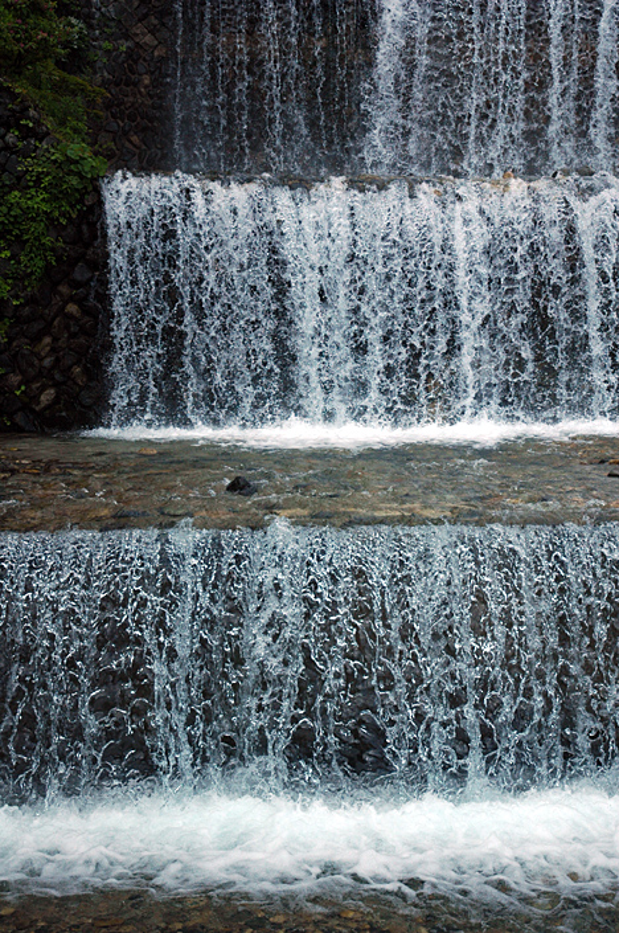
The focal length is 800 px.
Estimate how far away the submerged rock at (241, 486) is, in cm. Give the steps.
Edges: (228, 483), (257, 491)
True size ≈ 16.5 cm
Size in the image = sqrt((257 - 228)^2 + (491 - 483)^2) = 30 px
Distance from the camera = focal length * true size / size in the image = 800 * 16.5 / 30 = 440.0 cm
